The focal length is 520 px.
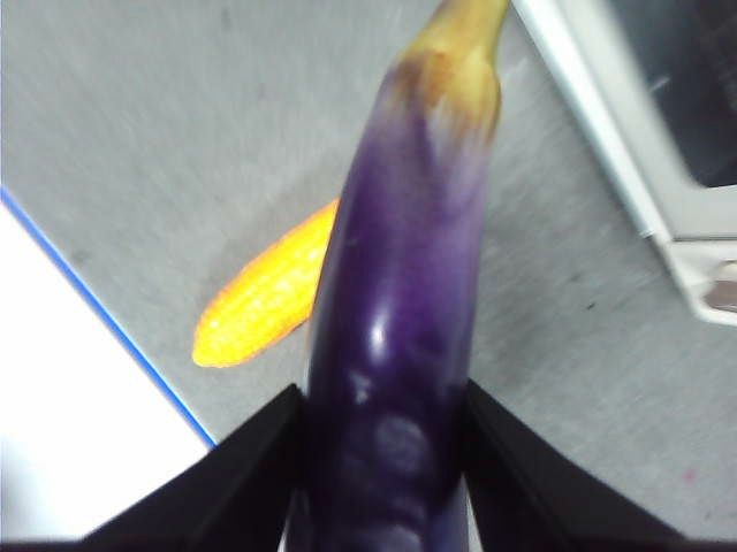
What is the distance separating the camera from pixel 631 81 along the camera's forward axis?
293 millimetres

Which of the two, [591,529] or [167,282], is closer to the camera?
[591,529]

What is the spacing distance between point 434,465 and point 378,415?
14 mm

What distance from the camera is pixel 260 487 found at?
88mm

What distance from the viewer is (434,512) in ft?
0.30

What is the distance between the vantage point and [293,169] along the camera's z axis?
31.8 centimetres

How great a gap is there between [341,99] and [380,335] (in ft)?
0.85

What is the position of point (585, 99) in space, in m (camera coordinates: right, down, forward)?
(0.130, -0.110, 0.326)

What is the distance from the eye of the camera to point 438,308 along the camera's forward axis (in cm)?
9.5

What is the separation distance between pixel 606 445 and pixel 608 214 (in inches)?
6.60

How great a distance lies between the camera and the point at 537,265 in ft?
1.18

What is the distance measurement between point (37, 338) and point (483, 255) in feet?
0.89

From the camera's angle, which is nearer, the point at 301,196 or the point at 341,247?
the point at 341,247

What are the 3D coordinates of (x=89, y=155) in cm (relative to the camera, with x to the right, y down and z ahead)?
(-16.1, -6.6, 29.1)

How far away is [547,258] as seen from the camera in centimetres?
36.1

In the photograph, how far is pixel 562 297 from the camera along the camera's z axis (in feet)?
1.20

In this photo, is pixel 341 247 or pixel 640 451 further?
pixel 640 451

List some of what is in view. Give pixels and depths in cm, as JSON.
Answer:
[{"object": "eggplant", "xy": [404, 344], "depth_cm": 9.2}]
